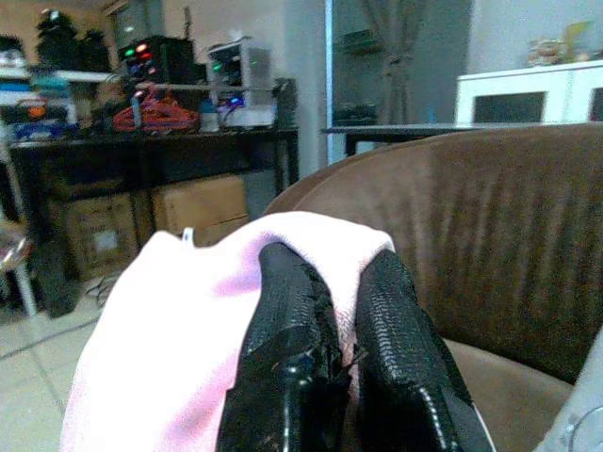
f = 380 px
estimated depth of the surface at (211, 319) = 11 cm.
estimated depth of the surface at (340, 178) = 68 cm.
estimated depth of the surface at (367, 370) = 6 cm.
deeper of the surface at (344, 416) and the surface at (586, 85) = The surface at (586, 85).
depth of the surface at (342, 399) = 6 cm.
the surface at (550, 330) depth estimate = 54 cm.
